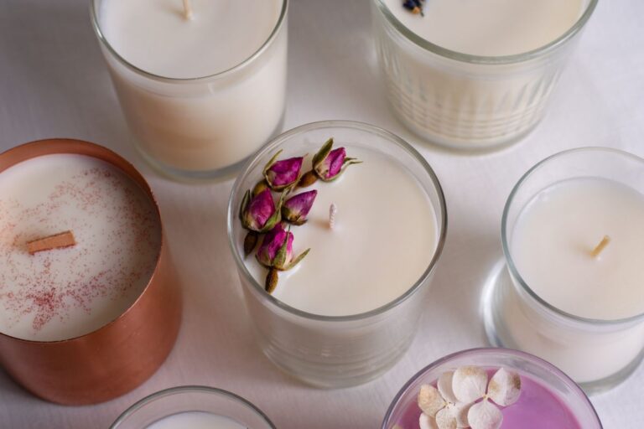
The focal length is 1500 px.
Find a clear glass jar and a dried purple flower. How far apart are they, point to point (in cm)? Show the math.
Clear glass jar: at (336, 334), depth ≈ 54.1 cm
Dried purple flower: at (278, 250), depth ≈ 54.6 cm
Difference across the image ≈ 3.7 cm
Depth difference = 54.6 - 54.1 = 0.5 cm
Distance = sqrt(difference across the image^2 + depth difference^2) = sqrt(3.7^2 + 0.5^2) = 3.7 cm
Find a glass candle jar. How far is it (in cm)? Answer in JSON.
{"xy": [344, 251], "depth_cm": 55.7}
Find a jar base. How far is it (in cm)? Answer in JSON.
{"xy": [507, 341], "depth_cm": 58.8}
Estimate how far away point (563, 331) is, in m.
0.556
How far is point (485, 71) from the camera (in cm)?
58.0
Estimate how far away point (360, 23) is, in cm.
65.9
